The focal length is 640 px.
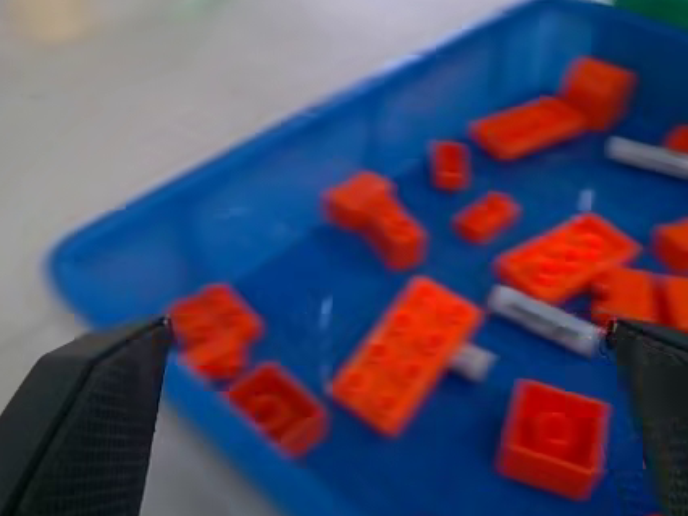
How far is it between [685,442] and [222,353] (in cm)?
19.3

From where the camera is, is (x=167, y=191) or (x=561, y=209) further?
(x=561, y=209)

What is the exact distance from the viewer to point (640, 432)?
0.305 ft

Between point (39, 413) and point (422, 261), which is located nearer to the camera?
point (39, 413)

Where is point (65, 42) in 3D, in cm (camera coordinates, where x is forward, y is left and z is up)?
(49.8, 21.8, 16.8)

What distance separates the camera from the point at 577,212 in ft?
1.095

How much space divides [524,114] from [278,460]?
28.3 cm

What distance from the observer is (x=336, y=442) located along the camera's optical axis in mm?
234

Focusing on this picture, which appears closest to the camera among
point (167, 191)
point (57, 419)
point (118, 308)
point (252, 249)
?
point (57, 419)

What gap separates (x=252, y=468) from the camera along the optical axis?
16.6cm

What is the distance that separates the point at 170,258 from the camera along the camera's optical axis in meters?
0.262

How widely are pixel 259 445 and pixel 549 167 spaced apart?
0.844 ft

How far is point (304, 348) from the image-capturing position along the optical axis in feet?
0.881

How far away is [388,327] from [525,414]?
0.200 ft

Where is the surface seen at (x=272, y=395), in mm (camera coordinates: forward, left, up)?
(229, 26, -51)

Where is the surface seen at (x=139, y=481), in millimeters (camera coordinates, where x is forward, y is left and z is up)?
(84, 28, -30)

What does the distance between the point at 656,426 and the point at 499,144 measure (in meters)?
0.287

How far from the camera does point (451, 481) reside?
22.2 cm

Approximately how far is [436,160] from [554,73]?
13.3cm

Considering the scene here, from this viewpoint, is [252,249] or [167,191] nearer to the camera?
[167,191]

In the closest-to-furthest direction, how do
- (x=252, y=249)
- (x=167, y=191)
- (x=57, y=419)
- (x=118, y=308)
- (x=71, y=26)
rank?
(x=57, y=419) → (x=118, y=308) → (x=167, y=191) → (x=252, y=249) → (x=71, y=26)

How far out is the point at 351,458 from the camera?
229 mm

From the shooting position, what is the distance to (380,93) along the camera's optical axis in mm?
318
